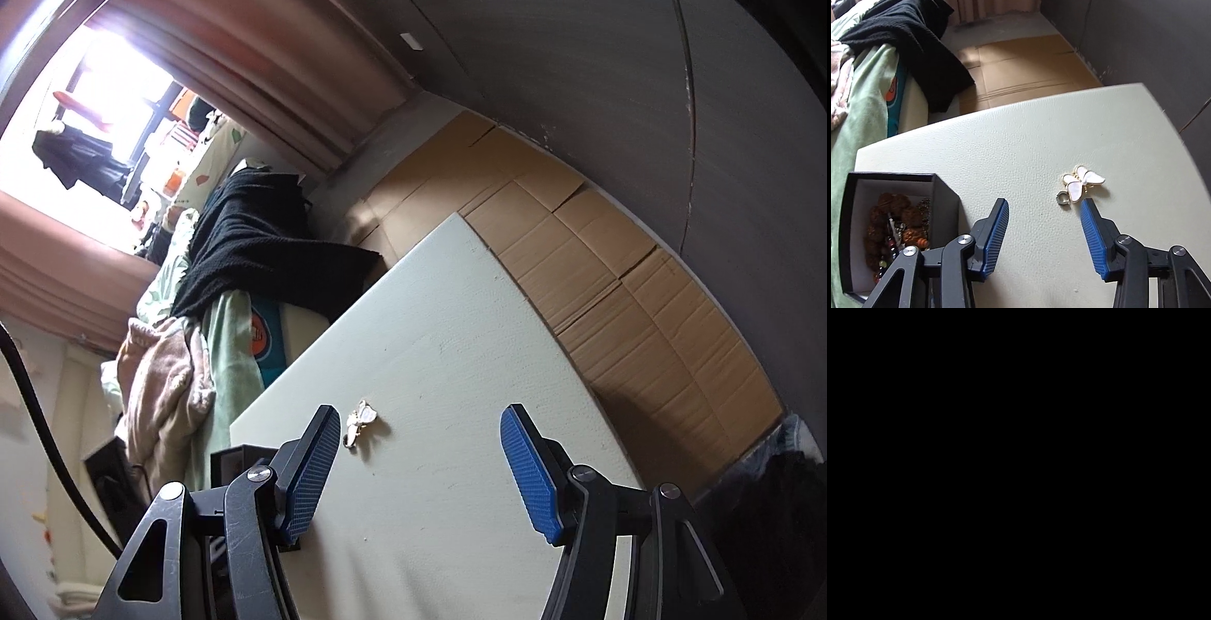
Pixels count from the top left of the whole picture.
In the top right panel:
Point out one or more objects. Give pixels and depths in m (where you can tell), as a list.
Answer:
- black garment [914, 30]: 0.437 m
- small ring [1081, 183]
- dark wall panel [1182, 30]: 0.320 m
- cream table [1029, 149]: 0.195 m

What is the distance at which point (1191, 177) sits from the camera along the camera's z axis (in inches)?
6.60

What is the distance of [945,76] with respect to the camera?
66.4 cm

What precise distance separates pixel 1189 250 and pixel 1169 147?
0.434 feet

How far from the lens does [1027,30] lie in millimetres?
1106

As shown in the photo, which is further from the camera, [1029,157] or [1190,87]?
[1190,87]

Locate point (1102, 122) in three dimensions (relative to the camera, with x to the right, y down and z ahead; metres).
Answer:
(0.094, -0.037, 0.208)

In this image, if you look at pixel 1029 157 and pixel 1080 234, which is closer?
pixel 1080 234

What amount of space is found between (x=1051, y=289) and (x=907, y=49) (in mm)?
623

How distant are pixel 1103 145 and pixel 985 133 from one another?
0.425 feet

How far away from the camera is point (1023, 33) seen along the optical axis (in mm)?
1084

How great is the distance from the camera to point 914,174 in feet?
0.401

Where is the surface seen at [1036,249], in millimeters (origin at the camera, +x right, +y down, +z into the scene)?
(12, 82, 151)

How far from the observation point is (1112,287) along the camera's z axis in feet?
0.417

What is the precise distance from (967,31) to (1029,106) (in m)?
1.280

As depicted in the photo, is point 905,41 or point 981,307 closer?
point 981,307

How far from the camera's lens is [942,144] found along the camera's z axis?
0.653 ft

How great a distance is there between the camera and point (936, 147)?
0.649ft
